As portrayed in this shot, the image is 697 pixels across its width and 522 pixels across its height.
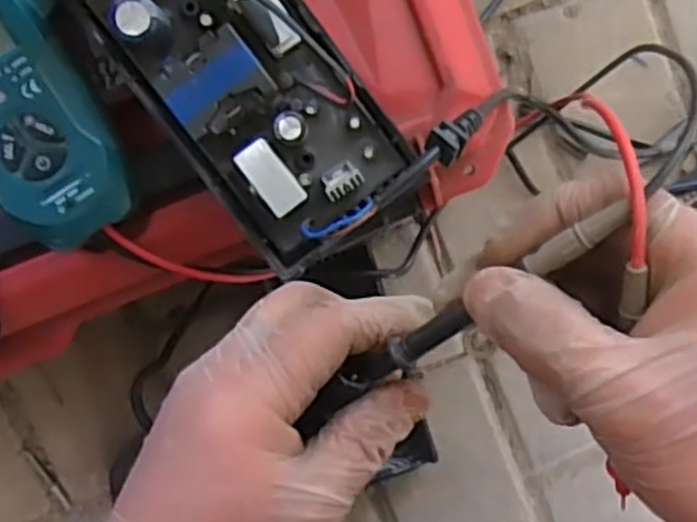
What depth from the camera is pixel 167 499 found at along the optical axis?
0.234 meters

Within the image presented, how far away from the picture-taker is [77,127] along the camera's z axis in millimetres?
306

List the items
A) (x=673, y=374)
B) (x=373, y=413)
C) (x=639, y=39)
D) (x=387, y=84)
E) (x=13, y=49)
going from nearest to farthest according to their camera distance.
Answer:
(x=673, y=374) < (x=373, y=413) < (x=13, y=49) < (x=387, y=84) < (x=639, y=39)

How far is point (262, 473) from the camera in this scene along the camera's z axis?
233mm

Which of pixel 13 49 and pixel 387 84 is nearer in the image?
pixel 13 49

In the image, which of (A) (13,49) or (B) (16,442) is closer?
(A) (13,49)

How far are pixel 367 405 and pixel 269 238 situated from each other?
9.1cm

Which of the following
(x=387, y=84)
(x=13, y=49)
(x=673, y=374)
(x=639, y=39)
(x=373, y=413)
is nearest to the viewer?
(x=673, y=374)

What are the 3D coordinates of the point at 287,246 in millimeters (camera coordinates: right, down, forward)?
(-25, -6, 320)

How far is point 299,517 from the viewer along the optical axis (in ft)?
0.787

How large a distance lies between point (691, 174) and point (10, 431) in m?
0.492

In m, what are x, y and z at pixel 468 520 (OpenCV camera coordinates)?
(0.084, 0.182, 0.541)

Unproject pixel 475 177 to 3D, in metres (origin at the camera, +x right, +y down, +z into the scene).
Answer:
(0.061, -0.040, 0.370)

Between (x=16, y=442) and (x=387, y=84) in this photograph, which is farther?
(x=16, y=442)

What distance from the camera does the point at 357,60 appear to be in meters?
0.332

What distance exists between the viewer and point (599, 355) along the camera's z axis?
208mm

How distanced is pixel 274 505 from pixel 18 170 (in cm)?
16.9

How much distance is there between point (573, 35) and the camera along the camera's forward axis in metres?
0.516

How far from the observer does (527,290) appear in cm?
22.2

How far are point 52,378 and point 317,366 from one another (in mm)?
336

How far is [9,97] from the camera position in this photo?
0.305 metres

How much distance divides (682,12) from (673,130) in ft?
0.262

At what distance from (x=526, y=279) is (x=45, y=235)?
0.196 metres
